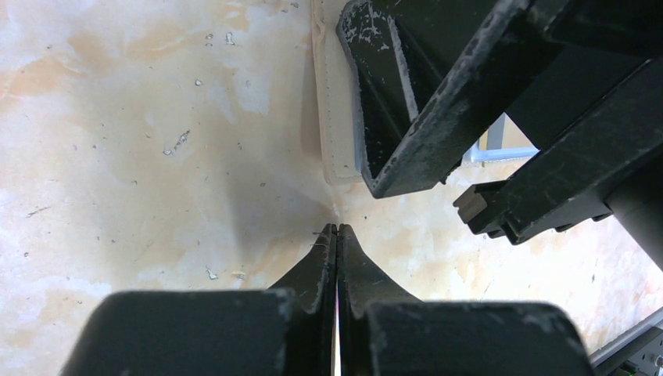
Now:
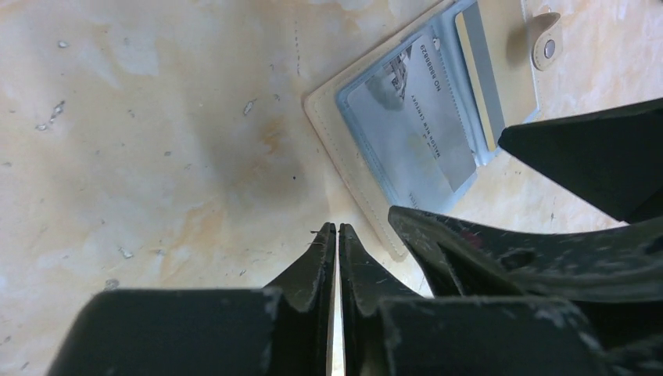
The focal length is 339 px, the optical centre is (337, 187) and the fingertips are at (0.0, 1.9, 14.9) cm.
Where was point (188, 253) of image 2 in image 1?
[264, 280]
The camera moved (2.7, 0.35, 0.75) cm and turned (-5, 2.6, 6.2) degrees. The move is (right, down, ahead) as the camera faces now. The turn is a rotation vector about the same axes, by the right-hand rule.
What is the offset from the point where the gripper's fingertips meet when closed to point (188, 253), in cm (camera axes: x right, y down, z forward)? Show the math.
Match in image 1: (264, 280)
Lens distortion: small
With the camera's turn undone = (264, 280) rotated by (5, -2.6, -6.2) degrees = (258, 258)
Disparity in x = 258 − 188 = 70 px
Pixels from centre = 258 − 337 = -79 px
Depth = (focal length × move right − pixels from centre × move ahead) / disparity = (339 × 2.7 − (-79) × 0.75) / 70 = (915.3 − (-59.25)) / 70 = 974.55 / 70 = 13.9 cm
Right of the camera = (x − centre x) × depth / focal length = (188 − 337) × 13.9 / 339 = -6.1 cm
Down from the camera = (y − centre y) × depth / focal length = (253 − 187) × 13.9 / 339 = 2.7 cm
From the fingertips = (right, down, depth) − fingertips = (-6.1, 2.7, 13.9) − (0.0, 1.9, 14.9) = (-6.1, 0.8, -1.0) cm
If I closed now, would that point be between the fingertips? no
